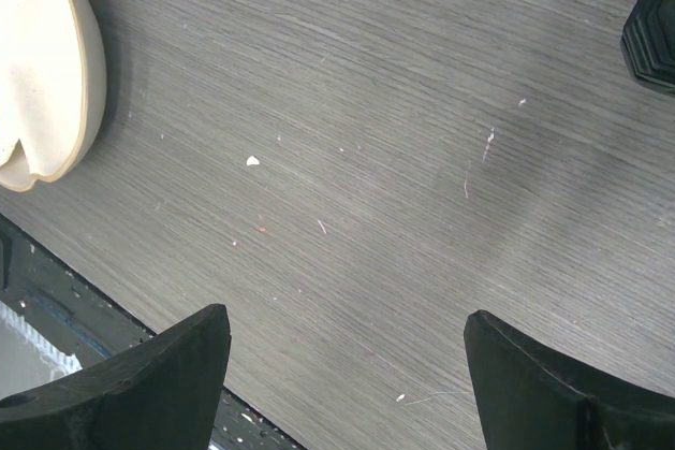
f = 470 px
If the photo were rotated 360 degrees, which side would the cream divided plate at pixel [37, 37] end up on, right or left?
left
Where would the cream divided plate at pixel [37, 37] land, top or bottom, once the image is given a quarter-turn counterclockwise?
bottom
